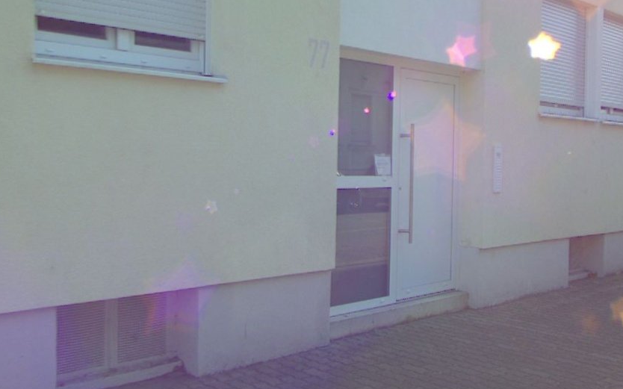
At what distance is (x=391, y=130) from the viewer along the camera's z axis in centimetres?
636

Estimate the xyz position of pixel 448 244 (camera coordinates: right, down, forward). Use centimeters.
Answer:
(128, 45, 711)

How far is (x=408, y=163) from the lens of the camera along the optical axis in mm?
6601

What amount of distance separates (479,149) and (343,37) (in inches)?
84.9

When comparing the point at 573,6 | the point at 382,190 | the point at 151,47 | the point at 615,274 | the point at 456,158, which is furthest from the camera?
the point at 615,274

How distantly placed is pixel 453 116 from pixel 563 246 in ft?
7.47

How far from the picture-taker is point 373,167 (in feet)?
20.3

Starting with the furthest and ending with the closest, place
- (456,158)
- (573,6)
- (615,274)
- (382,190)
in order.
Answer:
(615,274) → (573,6) → (456,158) → (382,190)

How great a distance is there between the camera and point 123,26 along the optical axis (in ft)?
13.9

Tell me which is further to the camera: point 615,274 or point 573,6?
point 615,274

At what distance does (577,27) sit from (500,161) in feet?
7.84

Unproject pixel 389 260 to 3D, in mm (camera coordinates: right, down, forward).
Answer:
(660, 535, 6418)

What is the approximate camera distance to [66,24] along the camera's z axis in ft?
13.7

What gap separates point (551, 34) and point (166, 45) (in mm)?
5020

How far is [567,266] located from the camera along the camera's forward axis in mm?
8442

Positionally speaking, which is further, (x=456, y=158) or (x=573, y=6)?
(x=573, y=6)

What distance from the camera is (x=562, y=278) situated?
8353 millimetres

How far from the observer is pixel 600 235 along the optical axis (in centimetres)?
932

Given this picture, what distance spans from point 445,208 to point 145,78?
366cm

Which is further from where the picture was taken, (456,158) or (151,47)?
(456,158)

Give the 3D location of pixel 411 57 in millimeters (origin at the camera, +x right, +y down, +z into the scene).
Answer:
(865, -1152, 6480)

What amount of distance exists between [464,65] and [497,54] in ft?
1.21

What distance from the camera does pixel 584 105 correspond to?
8.86 meters
